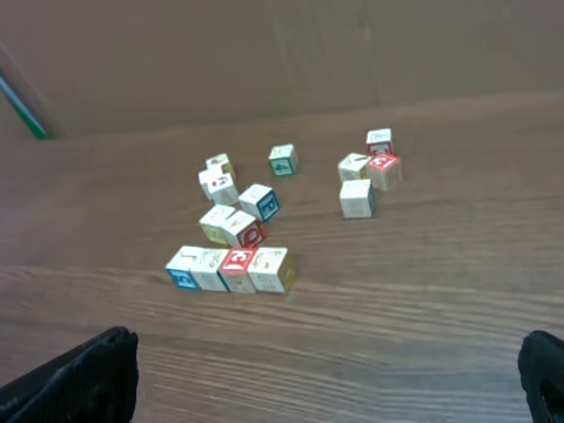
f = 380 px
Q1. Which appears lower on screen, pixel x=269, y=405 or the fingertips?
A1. pixel x=269, y=405

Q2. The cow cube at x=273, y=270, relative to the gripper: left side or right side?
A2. left

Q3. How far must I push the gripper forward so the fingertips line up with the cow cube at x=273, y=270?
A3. 8.2 inches

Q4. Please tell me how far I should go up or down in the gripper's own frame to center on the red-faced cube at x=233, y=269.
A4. down 4.8 inches

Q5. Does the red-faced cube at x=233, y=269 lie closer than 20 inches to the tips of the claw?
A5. yes

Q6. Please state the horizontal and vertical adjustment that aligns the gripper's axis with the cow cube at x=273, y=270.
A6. left 2.3 inches; down 4.6 inches

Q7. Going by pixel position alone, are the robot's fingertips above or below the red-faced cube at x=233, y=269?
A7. below

